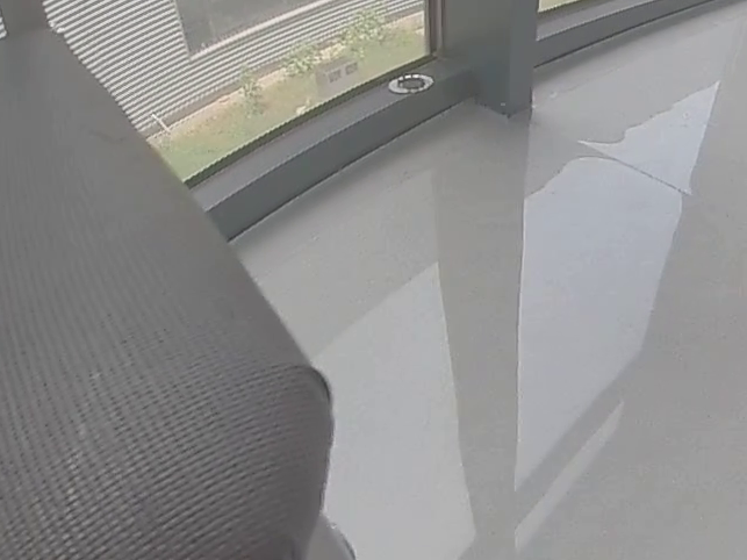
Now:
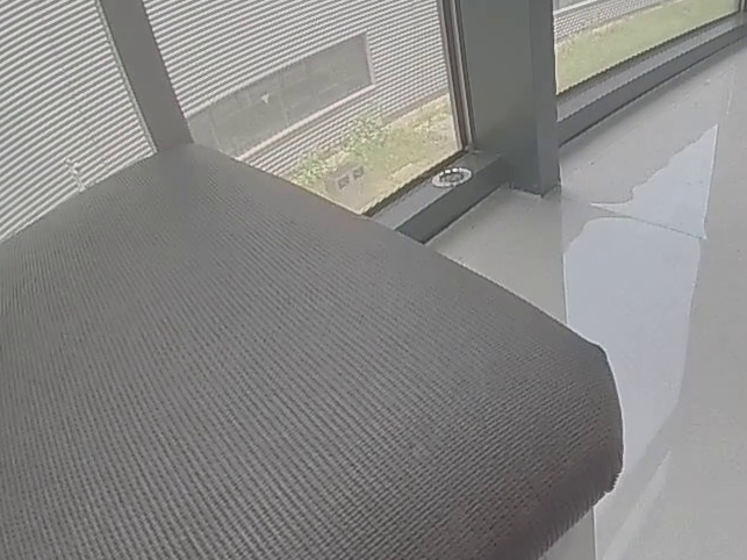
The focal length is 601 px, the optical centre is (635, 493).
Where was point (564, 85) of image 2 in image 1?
[548, 5]
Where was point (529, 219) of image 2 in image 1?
[491, 138]
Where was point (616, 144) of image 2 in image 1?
[602, 73]
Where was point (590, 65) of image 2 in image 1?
out of view
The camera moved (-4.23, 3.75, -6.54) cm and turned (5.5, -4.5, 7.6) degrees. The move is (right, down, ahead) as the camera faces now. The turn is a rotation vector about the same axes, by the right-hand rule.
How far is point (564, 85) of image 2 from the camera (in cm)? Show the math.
Match in image 1: (548, 5)
Lens distortion: too large to triangulate
Depth by eye: about 118.2 cm
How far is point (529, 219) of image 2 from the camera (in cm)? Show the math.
Match in image 1: (491, 138)
Lens distortion: too large to triangulate
Depth by eye: about 98.7 cm
